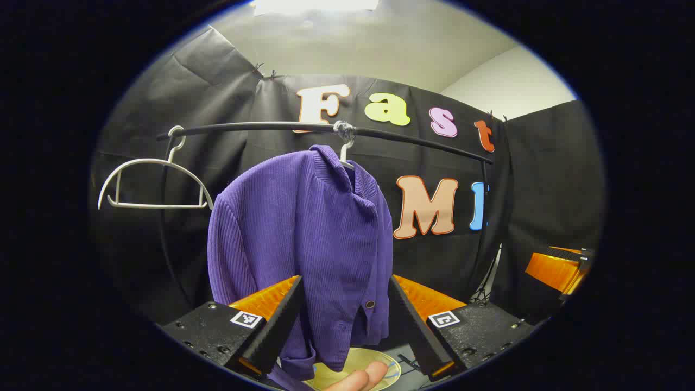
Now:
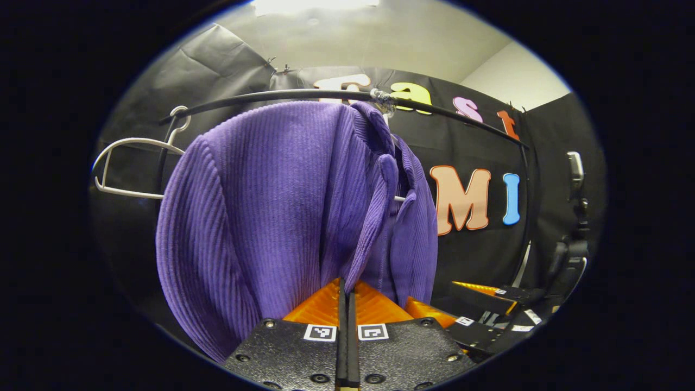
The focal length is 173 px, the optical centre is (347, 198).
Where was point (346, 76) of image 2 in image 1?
[328, 86]
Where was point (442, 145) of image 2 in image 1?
[411, 156]
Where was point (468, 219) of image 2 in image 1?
[433, 224]
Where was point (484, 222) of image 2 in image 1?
[450, 228]
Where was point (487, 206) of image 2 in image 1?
[453, 213]
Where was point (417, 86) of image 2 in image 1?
[395, 97]
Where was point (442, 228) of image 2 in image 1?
[407, 233]
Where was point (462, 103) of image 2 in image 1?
[438, 113]
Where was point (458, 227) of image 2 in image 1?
[423, 231]
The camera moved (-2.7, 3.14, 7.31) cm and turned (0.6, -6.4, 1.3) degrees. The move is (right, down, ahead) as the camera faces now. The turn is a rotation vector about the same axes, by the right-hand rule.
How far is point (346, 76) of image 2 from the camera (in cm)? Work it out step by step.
Match in image 1: (328, 86)
Lens distortion: too large to triangulate
Depth ≈ 62.2 cm
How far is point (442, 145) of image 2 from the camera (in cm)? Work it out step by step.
Match in image 1: (411, 156)
Lens distortion: too large to triangulate
Depth ≈ 57.3 cm
